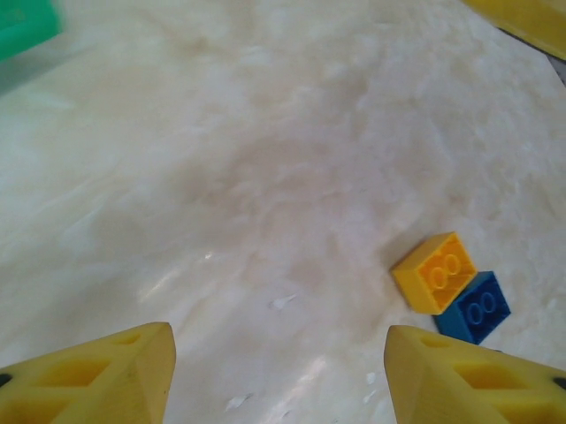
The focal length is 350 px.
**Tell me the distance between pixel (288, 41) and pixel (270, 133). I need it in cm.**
about 7.2 cm

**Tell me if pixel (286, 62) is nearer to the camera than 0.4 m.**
yes

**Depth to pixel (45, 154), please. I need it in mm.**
about 154 mm

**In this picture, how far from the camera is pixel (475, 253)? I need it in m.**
about 0.267 m

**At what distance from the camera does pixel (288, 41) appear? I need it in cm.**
about 23.1 cm

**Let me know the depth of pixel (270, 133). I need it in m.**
about 0.208 m

